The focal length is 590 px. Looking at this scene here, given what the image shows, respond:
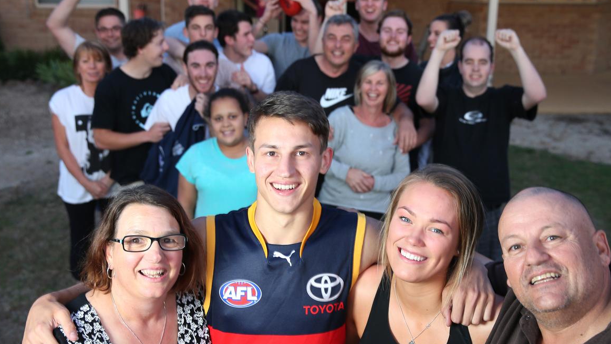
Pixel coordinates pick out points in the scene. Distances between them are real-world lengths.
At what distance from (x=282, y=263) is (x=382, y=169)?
1.97 meters

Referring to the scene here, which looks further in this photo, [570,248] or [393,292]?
[393,292]

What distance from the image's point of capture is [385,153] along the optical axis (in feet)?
13.5

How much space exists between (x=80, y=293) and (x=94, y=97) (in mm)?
2355

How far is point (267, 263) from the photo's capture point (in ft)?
7.52

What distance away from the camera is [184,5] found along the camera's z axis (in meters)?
12.9

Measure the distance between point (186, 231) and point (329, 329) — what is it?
0.67 metres

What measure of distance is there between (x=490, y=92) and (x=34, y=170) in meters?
6.45

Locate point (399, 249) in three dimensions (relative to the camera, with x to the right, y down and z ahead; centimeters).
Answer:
(35, 29, 218)

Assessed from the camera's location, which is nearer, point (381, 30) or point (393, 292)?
point (393, 292)

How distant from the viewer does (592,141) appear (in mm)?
9495

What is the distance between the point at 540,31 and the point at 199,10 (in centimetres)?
1164

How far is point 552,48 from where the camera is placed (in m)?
14.4

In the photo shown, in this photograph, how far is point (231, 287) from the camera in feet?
7.48

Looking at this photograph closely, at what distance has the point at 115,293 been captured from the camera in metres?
2.22

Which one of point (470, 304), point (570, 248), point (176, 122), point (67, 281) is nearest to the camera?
point (570, 248)

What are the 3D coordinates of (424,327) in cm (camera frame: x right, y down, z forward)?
(46, 60, 228)

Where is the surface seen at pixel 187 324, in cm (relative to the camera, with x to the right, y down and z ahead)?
(-46, 59, 229)

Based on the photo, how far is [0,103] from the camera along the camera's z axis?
11.9m

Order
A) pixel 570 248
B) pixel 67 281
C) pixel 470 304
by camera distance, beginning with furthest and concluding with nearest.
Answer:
pixel 67 281, pixel 470 304, pixel 570 248

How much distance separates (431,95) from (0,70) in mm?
12352

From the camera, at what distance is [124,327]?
7.16ft

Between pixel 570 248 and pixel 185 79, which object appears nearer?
pixel 570 248
